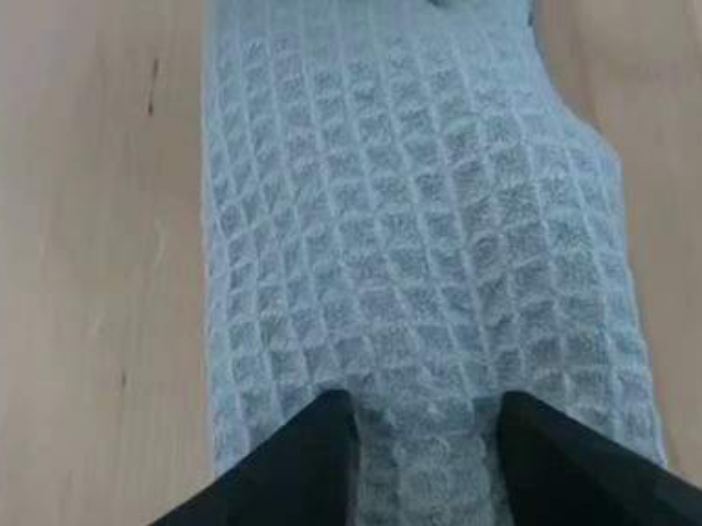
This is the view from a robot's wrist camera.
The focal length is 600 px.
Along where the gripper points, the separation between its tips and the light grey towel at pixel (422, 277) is 12 millimeters.
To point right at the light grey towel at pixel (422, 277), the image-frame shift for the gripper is up.
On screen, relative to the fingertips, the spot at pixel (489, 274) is higher.
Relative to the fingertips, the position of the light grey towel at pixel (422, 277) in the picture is higher.
